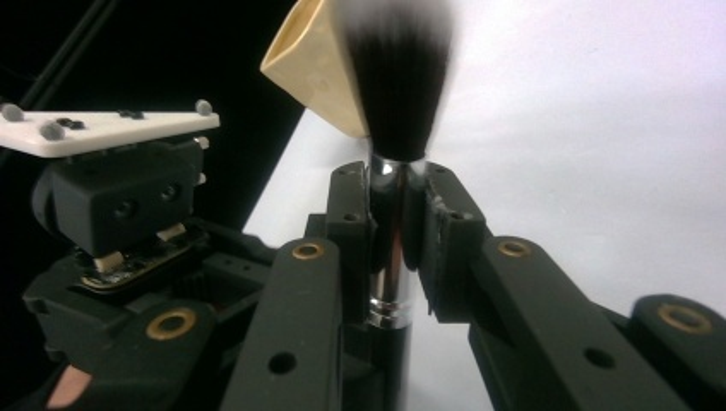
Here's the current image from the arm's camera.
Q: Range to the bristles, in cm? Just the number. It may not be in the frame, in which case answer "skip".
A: 8.0
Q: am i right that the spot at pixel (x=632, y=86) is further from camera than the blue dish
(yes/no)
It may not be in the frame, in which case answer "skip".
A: skip
